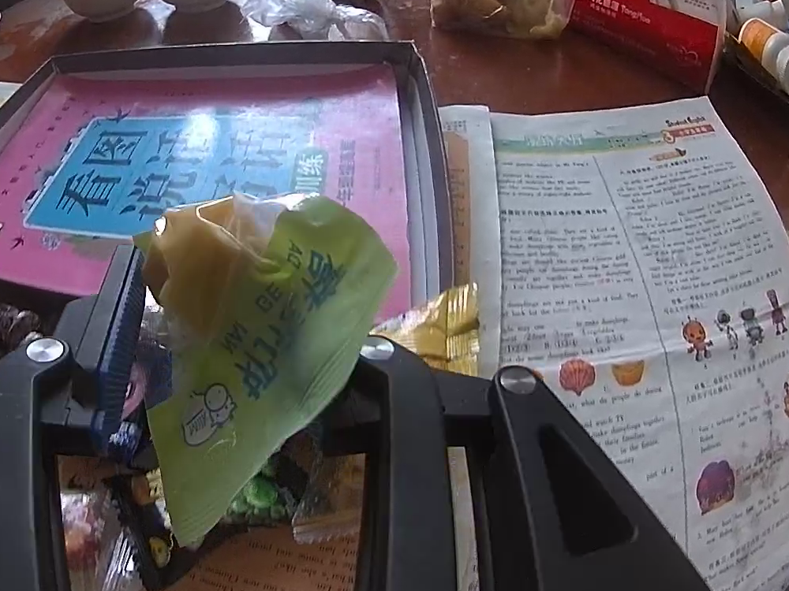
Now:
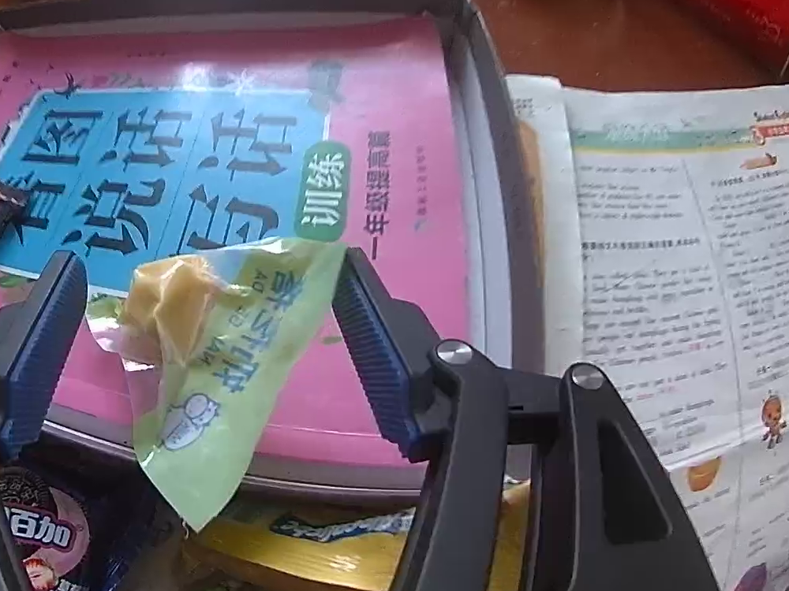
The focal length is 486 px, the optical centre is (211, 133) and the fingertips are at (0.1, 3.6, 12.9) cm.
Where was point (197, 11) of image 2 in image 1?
[216, 63]
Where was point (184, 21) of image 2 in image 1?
[206, 70]
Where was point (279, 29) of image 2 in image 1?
[278, 76]
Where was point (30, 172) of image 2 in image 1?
[91, 170]
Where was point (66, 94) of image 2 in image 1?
[116, 120]
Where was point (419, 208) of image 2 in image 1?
[375, 186]
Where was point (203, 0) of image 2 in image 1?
[221, 54]
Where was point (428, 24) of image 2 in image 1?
[387, 70]
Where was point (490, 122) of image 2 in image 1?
[427, 134]
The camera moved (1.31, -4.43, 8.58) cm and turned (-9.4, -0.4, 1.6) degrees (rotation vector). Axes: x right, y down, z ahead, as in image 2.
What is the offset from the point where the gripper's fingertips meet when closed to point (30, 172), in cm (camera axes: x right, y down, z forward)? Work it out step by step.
In image 1: (91, 170)
Lens distortion: small
With the camera's turn undone = (91, 170) rotated by (9.4, 0.4, -1.6) degrees = (95, 93)
Disparity in y = 93 - 172 = -79 px
Pixels from centre = 93 - 133 = -40 px
Depth = (focal length × move down - pixels from centre × move ahead) / disparity = (486 × (-4.43) - (-40) × 8.58) / (-79) = (-2152.98 - (-343.2)) / (-79) = -1809.78 / (-79) = 22.9 cm
Right of the camera ≈ -9.0 cm
Down from the camera ≈ 1.9 cm
Offset = (right, down, depth) - fingertips = (-9.0, 1.9, 22.9) - (0.1, 3.6, 12.9) = (-9.1, -1.7, 10.0) cm
Would closing now pinch that exact spot? no
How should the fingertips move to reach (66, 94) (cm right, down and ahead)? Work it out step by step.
In image 1: (116, 120)
Lens distortion: small
With the camera's turn undone = (116, 120) rotated by (9.4, 0.4, -1.6) degrees = (116, 42)
Disparity in y = 42 - 94 = -52 px
Pixels from centre = 42 - 133 = -91 px
Depth = (focal length × move down - pixels from centre × move ahead) / disparity = (486 × (-4.43) - (-91) × 8.58) / (-52) = (-2152.98 - (-780.78)) / (-52) = -1372.2 / (-52) = 26.4 cm
Right of the camera ≈ -8.1 cm
Down from the camera ≈ -2.1 cm
Offset = (right, down, depth) - fingertips = (-8.1, -2.1, 26.4) - (0.1, 3.6, 12.9) = (-8.2, -5.7, 13.5) cm
Would closing now pinch that exact spot? no
